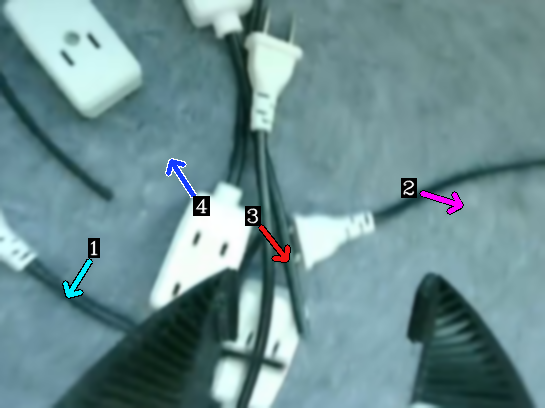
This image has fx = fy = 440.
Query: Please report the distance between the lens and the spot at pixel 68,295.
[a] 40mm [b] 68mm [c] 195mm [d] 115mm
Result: c
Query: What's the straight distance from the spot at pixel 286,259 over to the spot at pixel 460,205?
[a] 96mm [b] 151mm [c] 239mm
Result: a
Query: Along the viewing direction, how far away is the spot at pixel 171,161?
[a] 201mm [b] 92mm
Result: a
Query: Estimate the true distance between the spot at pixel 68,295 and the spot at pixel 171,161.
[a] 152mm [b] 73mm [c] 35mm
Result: b
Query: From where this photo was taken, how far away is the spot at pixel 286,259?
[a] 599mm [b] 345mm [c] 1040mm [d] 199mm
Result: d
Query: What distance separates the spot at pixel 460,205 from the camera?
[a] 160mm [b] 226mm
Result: b
